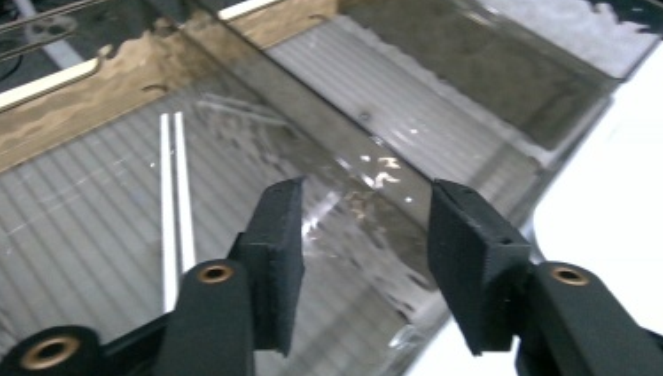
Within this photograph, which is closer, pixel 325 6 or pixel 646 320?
pixel 646 320

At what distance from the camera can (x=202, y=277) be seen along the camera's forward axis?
0.223 ft

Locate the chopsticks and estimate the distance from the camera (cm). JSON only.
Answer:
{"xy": [176, 199], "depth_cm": 24.4}

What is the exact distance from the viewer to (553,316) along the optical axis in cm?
6.0

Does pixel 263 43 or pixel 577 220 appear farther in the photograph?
pixel 263 43

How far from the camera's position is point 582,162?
31.4 cm

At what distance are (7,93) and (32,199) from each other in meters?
0.066

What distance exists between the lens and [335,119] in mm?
205

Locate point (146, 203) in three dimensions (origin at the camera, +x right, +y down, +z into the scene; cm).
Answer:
(-11.6, 0.9, 24.0)

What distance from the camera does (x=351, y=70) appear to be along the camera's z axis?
339 millimetres

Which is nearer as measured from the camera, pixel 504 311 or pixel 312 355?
pixel 504 311

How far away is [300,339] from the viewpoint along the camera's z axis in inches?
8.14

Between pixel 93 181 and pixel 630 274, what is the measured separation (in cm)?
36.1

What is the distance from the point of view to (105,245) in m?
0.222

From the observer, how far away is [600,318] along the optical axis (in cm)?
5.7

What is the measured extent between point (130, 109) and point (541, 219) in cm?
30.9

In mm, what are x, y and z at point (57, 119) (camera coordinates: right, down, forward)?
(-183, -46, 255)

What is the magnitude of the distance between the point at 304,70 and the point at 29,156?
20.8 cm
